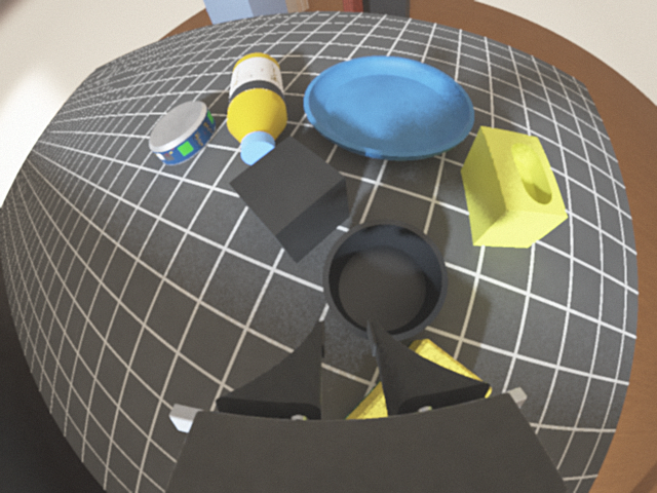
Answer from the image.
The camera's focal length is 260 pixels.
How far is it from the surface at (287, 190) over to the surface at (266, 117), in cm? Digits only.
10

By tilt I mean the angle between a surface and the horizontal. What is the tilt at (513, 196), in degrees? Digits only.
0

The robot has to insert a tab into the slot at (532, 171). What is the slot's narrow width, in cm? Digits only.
3

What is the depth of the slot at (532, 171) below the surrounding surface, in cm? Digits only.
2

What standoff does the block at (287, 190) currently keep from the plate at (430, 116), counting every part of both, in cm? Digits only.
3

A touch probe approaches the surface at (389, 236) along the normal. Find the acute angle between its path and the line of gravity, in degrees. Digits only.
81

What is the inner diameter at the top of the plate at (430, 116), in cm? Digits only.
17

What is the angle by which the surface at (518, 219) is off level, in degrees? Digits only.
90

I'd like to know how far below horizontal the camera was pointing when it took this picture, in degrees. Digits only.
68

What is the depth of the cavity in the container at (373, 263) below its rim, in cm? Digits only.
3

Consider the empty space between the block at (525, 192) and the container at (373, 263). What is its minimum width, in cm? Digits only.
4

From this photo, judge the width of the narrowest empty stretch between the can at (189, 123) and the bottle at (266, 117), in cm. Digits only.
3

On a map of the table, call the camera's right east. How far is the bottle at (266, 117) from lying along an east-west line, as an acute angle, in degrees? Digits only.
79

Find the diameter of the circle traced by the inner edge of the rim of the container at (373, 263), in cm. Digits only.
7

